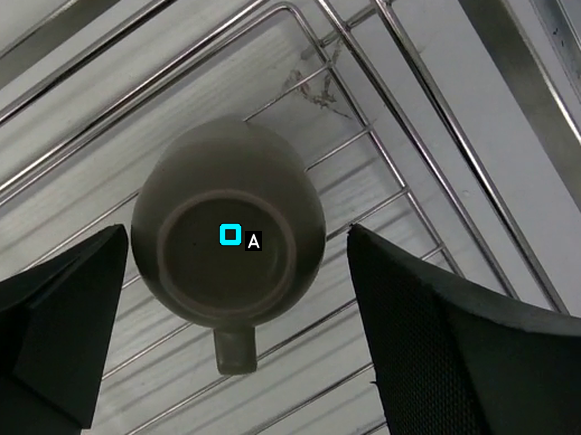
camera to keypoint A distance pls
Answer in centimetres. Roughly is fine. Approximately 12 centimetres.
